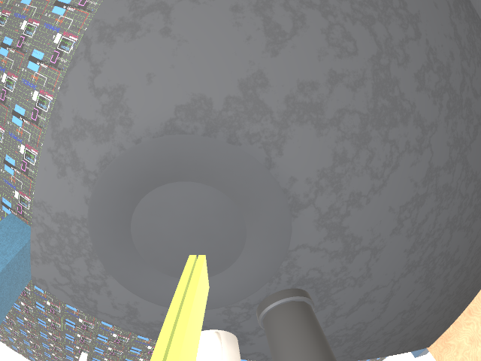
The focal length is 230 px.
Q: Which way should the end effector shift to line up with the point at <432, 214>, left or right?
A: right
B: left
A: A
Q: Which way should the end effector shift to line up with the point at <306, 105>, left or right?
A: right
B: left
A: A
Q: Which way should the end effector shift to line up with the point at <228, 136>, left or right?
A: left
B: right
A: B
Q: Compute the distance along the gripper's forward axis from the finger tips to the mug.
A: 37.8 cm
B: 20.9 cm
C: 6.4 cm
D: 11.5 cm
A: D
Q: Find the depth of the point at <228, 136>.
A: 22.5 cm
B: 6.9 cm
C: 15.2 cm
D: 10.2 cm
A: A
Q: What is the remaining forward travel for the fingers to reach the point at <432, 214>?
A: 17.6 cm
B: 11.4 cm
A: A
